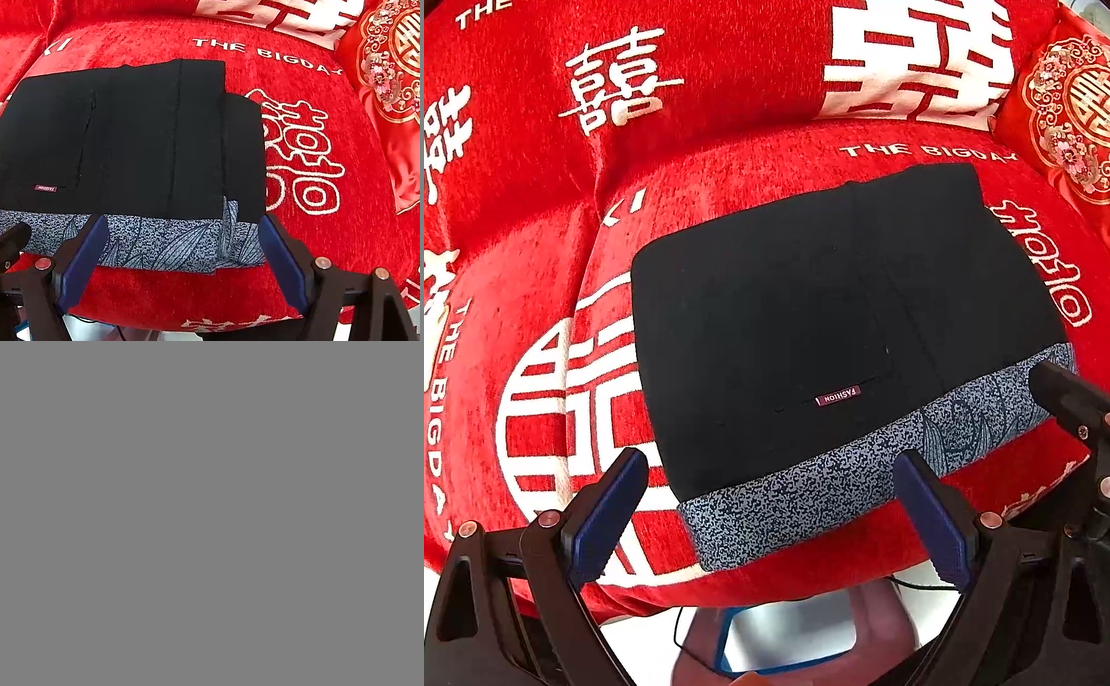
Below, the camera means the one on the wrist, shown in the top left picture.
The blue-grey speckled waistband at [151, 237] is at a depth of 156 mm.
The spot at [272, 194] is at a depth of 248 mm.
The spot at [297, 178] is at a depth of 262 mm.
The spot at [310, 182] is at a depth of 263 mm.
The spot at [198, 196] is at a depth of 177 mm.
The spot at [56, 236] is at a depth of 139 mm.
